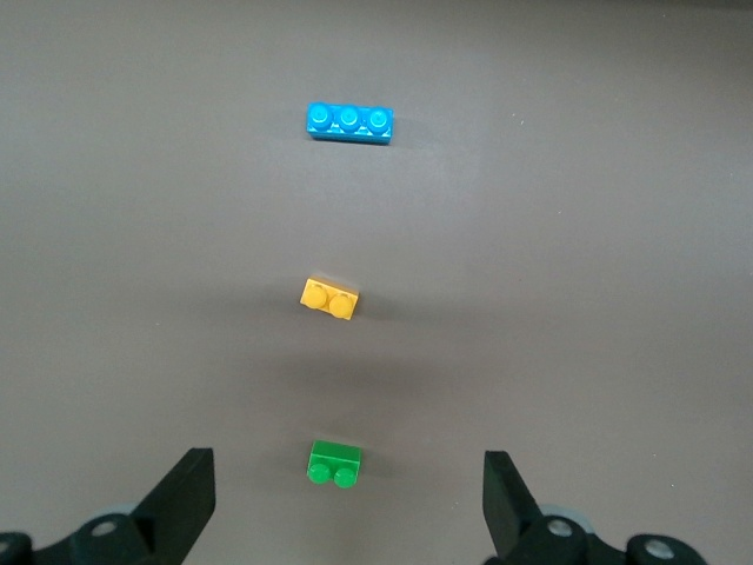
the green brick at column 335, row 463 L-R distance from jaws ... 0.046 meters left.
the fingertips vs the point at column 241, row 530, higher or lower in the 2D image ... Higher.
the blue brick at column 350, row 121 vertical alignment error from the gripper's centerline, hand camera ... 0.213 meters up.
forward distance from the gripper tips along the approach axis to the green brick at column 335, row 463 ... 0.388 meters.
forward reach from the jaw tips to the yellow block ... 0.372 meters.
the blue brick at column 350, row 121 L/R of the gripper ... Left.
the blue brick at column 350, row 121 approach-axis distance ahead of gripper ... 0.351 meters.
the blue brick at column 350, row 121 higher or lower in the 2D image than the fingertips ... Higher.
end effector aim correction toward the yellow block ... 0.047 meters left, 0.017 meters up.
